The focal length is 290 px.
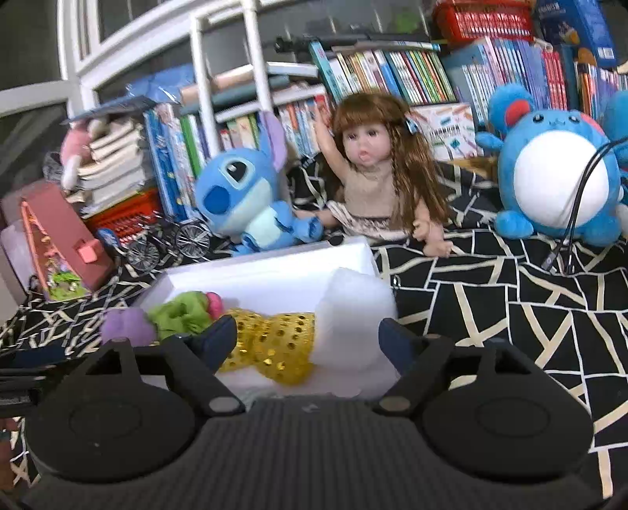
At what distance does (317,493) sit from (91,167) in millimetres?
688

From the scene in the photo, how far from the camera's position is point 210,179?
1.313 feet

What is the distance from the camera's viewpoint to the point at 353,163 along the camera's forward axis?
1.338ft

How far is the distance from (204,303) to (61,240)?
1.401ft

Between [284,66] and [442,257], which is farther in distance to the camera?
[284,66]

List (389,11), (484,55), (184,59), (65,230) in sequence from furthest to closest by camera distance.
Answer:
(184,59) > (389,11) > (65,230) > (484,55)

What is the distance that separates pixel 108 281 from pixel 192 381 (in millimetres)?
596

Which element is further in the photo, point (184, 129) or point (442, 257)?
point (184, 129)

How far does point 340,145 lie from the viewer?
15.60 inches

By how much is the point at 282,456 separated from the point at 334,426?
0.045ft

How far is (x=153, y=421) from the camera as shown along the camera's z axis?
0.162 ft

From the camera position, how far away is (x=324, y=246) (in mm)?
380

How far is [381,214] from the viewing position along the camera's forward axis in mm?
410

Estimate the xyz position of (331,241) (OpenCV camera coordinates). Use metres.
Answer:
(0.027, -0.013, 0.382)

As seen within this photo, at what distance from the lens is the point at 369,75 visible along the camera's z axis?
459 millimetres

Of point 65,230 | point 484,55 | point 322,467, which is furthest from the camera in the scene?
point 65,230

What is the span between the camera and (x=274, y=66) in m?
0.430

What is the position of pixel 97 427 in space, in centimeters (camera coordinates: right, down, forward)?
(-4.7, 3.9, 4.3)

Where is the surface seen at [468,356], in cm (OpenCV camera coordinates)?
(5.1, 3.4, 8.0)

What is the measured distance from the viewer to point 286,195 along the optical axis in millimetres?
468

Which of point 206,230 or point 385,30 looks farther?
point 385,30

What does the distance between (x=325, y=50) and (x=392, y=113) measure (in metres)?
0.230

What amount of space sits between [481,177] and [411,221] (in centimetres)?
16.7
